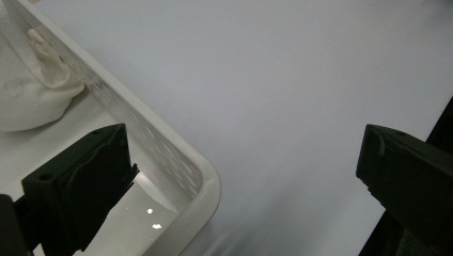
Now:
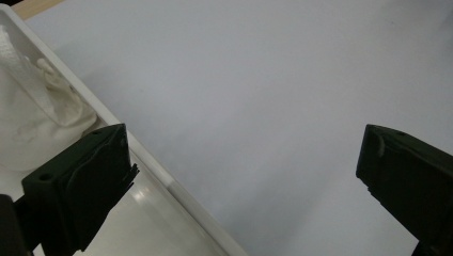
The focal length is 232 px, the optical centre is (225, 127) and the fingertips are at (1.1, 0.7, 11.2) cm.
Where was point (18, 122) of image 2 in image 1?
[5, 77]
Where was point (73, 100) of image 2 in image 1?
[61, 69]
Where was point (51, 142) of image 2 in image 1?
[38, 102]
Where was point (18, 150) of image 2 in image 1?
[4, 106]
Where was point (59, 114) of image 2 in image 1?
[46, 76]
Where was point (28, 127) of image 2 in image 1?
[14, 83]
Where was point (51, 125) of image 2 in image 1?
[38, 86]
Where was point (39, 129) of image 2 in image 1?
[26, 87]
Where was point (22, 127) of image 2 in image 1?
[9, 82]
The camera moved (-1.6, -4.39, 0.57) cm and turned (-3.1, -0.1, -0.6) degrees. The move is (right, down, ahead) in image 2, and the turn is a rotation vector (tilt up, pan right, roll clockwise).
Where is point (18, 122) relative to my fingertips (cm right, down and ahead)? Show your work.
Same point in image 1: (5, 77)
Lens distortion: small
With the camera's turn undone = (5, 77) rotated by (3.1, 0.1, 0.6) degrees = (3, 61)
Parallax in y = 61 − 122 = -61 px
Pixels from centre = 61 − 127 = -66 px
Depth = (focal length × move down − pixels from centre × move ahead) ÷ parallax = (232 × (-4.39) − (-66) × 0.57) ÷ (-61) = (-1018.48 − (-37.62)) ÷ (-61) = -980.86 ÷ (-61) = 16.1 cm
Right of the camera = (x − centre x) × depth ÷ focal length = (18 − 225) × 16.1 ÷ 232 = -14.4 cm
Down from the camera = (y − centre y) × depth ÷ focal length = (122 − 127) × 16.1 ÷ 232 = -0.3 cm
From the fingertips = (right, down, depth) − fingertips = (-14.4, -0.3, 16.1) − (1.1, 0.7, 11.2) = (-15.5, -1.0, 4.9) cm
Would the fingertips close on that exact spot? no
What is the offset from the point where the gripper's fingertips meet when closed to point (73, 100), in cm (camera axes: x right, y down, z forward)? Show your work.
Same point in image 1: (61, 69)
Lens distortion: small
With the camera's turn undone = (61, 69) rotated by (3.1, 0.1, 0.6) degrees = (60, 54)
Parallax in y = 54 − 100 = -46 px
Pixels from centre = 54 − 127 = -73 px
Depth = (focal length × move down − pixels from centre × move ahead) ÷ parallax = (232 × (-4.39) − (-73) × 0.57) ÷ (-46) = (-1018.48 − (-41.61)) ÷ (-46) = -976.87 ÷ (-46) = 21.2 cm
Right of the camera = (x − centre x) × depth ÷ focal length = (73 − 225) × 21.2 ÷ 232 = -13.9 cm
Down from the camera = (y − centre y) × depth ÷ focal length = (100 − 127) × 21.2 ÷ 232 = -2.5 cm
From the fingertips = (right, down, depth) − fingertips = (-13.9, -2.5, 21.2) − (1.1, 0.7, 11.2) = (-15.0, -3.2, 10.0) cm
Would the fingertips close on that exact spot? no
